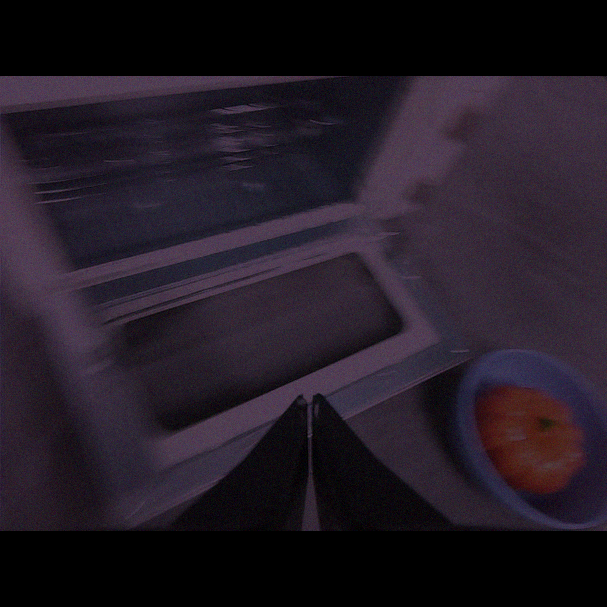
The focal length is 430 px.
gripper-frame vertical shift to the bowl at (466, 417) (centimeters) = 12.8 down
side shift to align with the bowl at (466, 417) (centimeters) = 11.9 right
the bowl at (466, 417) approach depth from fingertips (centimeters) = 17.7
